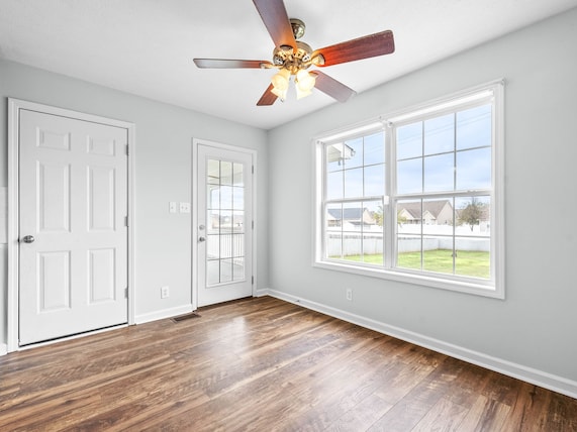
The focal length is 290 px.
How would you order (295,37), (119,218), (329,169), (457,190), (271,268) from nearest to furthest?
(295,37)
(457,190)
(119,218)
(329,169)
(271,268)

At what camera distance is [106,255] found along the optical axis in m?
3.01

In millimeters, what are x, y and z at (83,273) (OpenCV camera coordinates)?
(-2031, 565, 2871)

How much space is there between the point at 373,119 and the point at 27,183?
3.34 meters

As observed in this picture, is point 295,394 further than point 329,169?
No

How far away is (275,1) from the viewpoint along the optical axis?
4.61 ft

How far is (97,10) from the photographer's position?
1926 millimetres

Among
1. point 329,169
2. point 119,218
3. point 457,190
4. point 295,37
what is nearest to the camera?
point 295,37

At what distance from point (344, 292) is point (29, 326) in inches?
120

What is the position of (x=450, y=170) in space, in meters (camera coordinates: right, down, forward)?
(1.45, -0.41, 2.56)

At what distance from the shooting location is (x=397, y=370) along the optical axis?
219cm

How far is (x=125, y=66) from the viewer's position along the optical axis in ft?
8.55

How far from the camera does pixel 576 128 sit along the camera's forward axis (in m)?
1.87

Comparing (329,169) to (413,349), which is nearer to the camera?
(413,349)

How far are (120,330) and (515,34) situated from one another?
4341mm

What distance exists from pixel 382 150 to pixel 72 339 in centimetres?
361

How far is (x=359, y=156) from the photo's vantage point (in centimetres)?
333

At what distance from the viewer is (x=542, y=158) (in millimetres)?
2005

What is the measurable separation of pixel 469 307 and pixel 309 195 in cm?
214

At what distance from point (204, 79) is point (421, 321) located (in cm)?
309

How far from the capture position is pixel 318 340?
2.74m

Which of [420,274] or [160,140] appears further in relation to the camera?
[160,140]

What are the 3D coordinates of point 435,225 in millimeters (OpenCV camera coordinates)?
(1357, 88, 2650)
